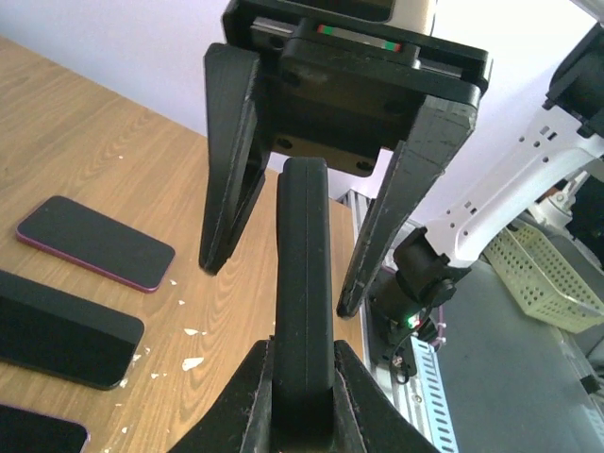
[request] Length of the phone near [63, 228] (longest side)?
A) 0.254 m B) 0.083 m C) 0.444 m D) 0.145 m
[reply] D
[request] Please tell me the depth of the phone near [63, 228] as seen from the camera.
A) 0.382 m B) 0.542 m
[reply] A
